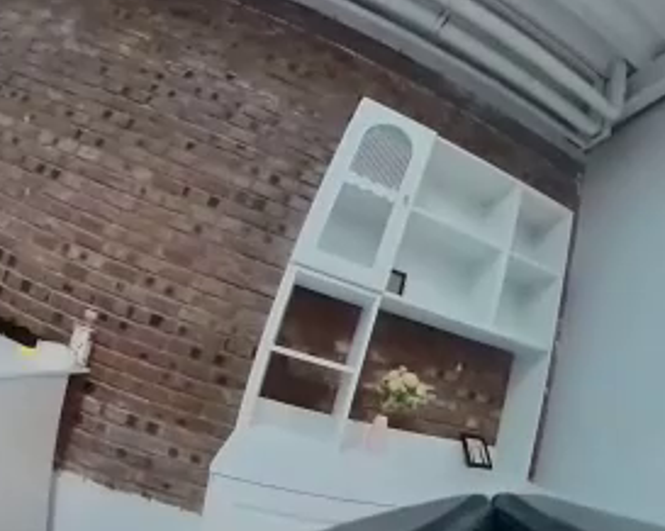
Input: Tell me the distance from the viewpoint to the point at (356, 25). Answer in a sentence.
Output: The estimated depth of the point at (356, 25) from the camera is 174.7 cm.
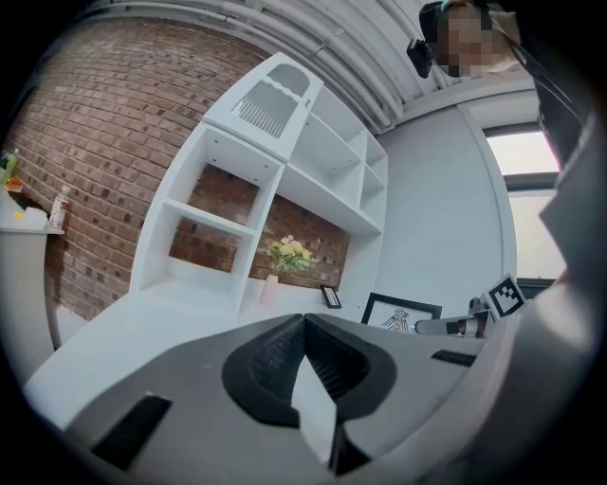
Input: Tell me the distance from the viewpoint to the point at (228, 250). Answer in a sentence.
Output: The estimated depth of the point at (228, 250) from the camera is 62.1 cm.
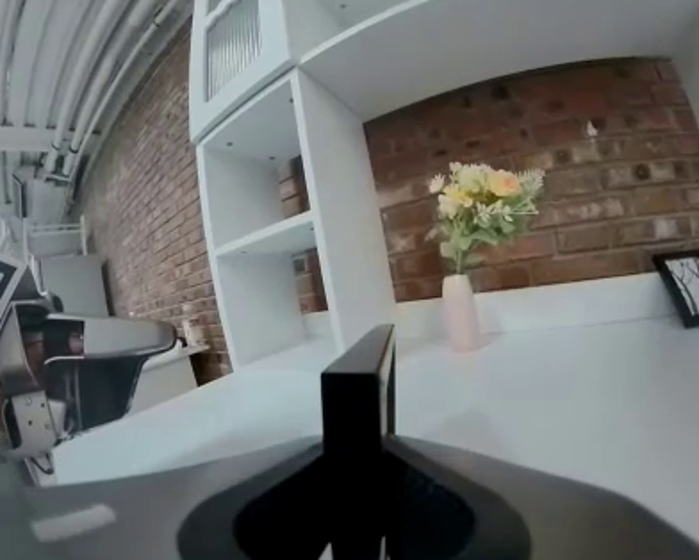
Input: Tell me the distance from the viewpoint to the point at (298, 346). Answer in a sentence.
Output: The estimated depth of the point at (298, 346) from the camera is 60.9 cm.
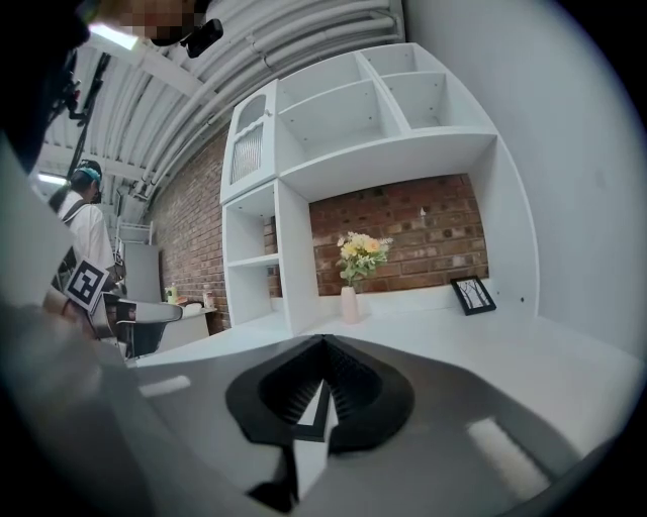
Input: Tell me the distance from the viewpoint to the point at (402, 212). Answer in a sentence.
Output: The estimated depth of the point at (402, 212) from the camera is 59.2 cm.
